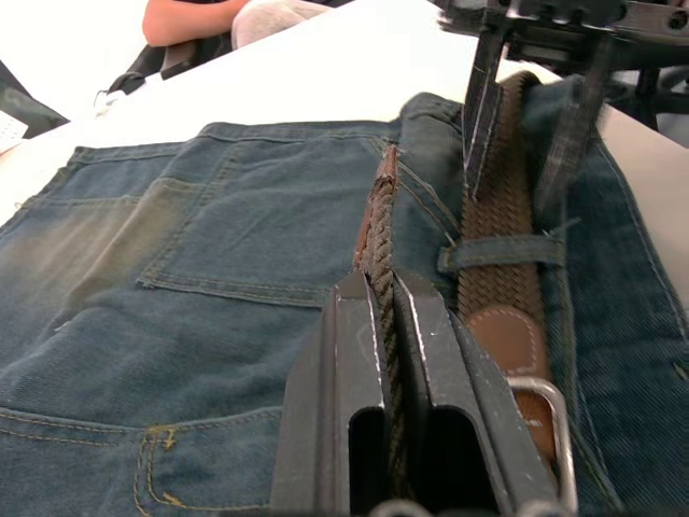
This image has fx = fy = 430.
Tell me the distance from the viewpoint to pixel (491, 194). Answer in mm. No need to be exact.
The camera is 197 mm from pixel (491, 194).
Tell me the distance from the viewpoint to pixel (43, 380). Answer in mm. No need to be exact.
The camera is 222 mm from pixel (43, 380).
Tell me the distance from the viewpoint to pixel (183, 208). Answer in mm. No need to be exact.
The camera is 315 mm from pixel (183, 208).
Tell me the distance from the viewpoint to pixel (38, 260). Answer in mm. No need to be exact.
The camera is 340 mm from pixel (38, 260).
